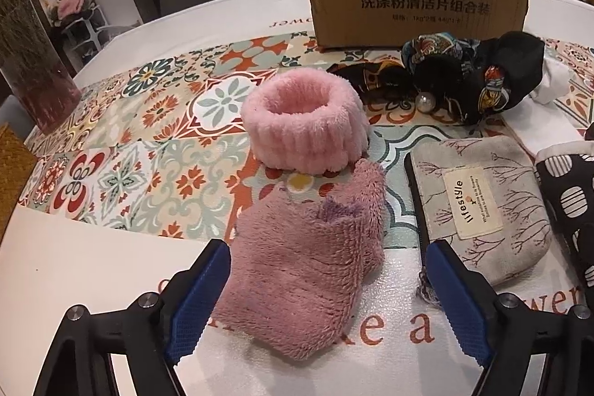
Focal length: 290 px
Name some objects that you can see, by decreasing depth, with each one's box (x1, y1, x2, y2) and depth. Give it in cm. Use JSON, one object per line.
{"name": "white tissue", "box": [529, 56, 571, 104], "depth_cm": 18.2}
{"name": "pink fluffy headband", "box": [242, 68, 370, 175], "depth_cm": 15.9}
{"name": "gray fabric pouch", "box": [405, 136, 552, 304], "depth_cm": 15.2}
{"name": "pink towel", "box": [213, 159, 384, 360], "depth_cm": 12.1}

